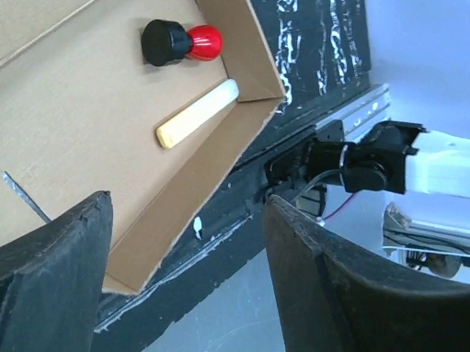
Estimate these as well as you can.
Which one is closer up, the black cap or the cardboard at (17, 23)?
The cardboard.
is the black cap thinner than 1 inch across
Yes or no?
No.
